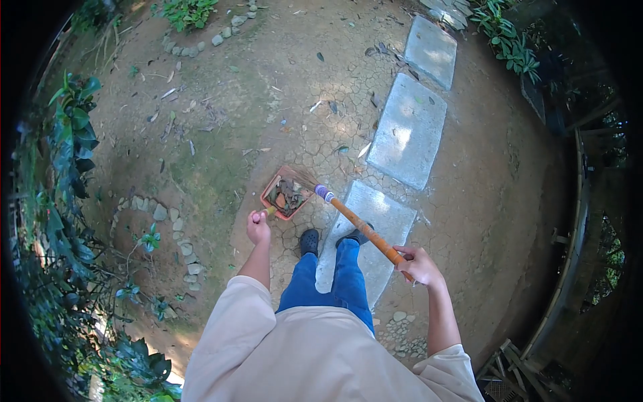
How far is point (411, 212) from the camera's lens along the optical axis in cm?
139.7

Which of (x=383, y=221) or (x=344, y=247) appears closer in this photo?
(x=344, y=247)

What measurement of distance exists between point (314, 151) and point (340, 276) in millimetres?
819

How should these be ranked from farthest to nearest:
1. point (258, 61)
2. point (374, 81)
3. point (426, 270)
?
point (374, 81)
point (258, 61)
point (426, 270)

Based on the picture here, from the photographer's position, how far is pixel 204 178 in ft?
3.993

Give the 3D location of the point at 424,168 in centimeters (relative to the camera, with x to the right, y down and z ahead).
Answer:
(73.8, -28.3, 137.9)

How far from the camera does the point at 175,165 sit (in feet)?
3.901

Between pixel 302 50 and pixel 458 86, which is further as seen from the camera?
pixel 458 86

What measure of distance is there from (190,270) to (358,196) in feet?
4.311

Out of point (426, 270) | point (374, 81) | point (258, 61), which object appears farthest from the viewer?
point (374, 81)

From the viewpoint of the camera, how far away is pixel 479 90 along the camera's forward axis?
150.4cm

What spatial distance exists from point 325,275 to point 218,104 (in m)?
1.415

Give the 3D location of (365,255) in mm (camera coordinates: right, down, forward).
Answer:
(278, 333, 1366)

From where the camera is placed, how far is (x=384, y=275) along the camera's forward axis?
1.403m

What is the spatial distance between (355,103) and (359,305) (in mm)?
1288

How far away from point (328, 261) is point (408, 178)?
810mm

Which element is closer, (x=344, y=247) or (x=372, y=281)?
(x=344, y=247)

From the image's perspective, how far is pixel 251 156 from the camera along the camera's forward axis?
1263 millimetres

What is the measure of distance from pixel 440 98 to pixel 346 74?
85.6 cm

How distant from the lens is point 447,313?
35.3 cm

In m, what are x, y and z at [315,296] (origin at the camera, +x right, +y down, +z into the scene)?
(-0.030, 0.280, 0.598)

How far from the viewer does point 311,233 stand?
51.99 inches

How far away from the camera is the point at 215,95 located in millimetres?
1190
